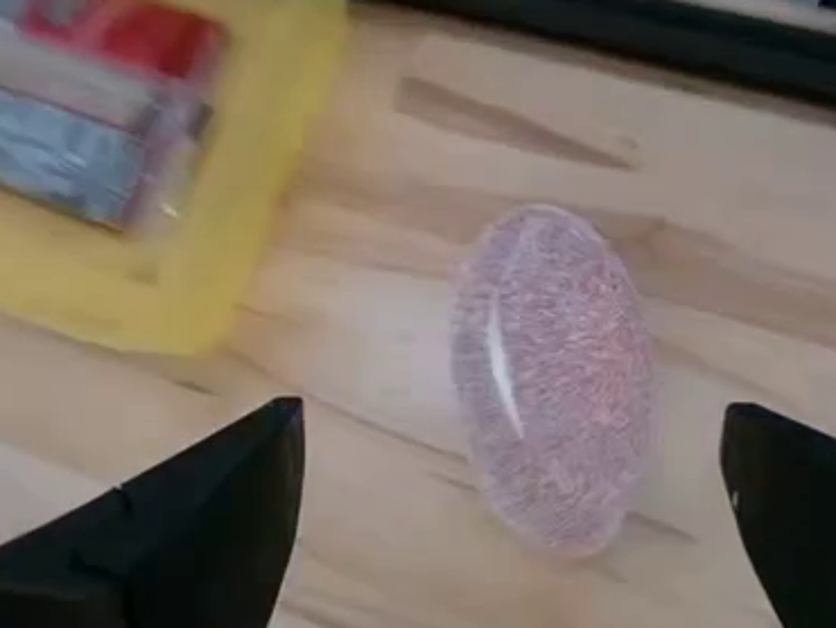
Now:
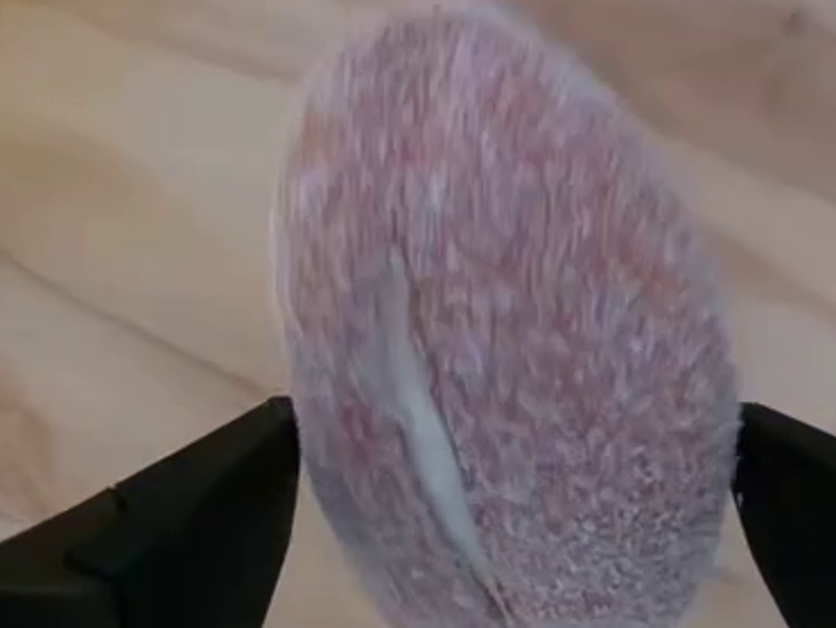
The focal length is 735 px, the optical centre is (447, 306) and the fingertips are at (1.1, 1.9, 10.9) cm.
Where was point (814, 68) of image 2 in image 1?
[674, 244]
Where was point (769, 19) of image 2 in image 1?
[646, 223]
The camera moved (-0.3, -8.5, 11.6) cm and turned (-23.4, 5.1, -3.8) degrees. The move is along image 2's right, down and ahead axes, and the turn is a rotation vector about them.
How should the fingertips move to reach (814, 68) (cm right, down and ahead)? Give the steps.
In image 1: (674, 244)
Lens distortion: small
Corrected for the turn = (674, 244) rotated by (23.4, -5.1, 3.8) degrees = (641, -67)
Parallax in x = 641 − 814 = -173 px
Pixels from centre = 641 − 447 = 194 px
Depth = (focal length × move right − pixels from centre × move ahead) ÷ parallax = (735 × (-0.3) − 194 × 11.6) ÷ (-173) = (-220.5 − 2250.4) ÷ (-173) = -2470.9 ÷ (-173) = 14.3 cm
Right of the camera = (x − centre x) × depth ÷ focal length = (814 − 447) × 14.3 ÷ 735 = 7.1 cm
Down from the camera = (y − centre y) × depth ÷ focal length = (68 − 306) × 14.3 ÷ 735 = -4.6 cm
From the fingertips = (right, down, depth) − fingertips = (7.1, -4.6, 14.3) − (1.1, 1.9, 10.9) = (6.0, -6.5, 3.4) cm
Between the fingers? no
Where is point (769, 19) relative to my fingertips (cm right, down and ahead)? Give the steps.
In image 1: (646, 223)
Lens distortion: small
Corrected for the turn = (646, 223) rotated by (23.4, -5.1, 3.8) degrees = (615, -96)
Parallax in x = 615 − 769 = -154 px
Pixels from centre = 615 − 447 = 168 px
Depth = (focal length × move right − pixels from centre × move ahead) ÷ parallax = (735 × (-0.3) − 168 × 11.6) ÷ (-154) = (-220.5 − 1948.8) ÷ (-154) = -2169.3 ÷ (-154) = 14.1 cm
Right of the camera = (x − centre x) × depth ÷ focal length = (769 − 447) × 14.1 ÷ 735 = 6.2 cm
Down from the camera = (y − centre y) × depth ÷ focal length = (19 − 306) × 14.1 ÷ 735 = -5.5 cm
From the fingertips = (right, down, depth) − fingertips = (6.2, -5.5, 14.1) − (1.1, 1.9, 10.9) = (5.1, -7.4, 3.2) cm
Between the fingers? no
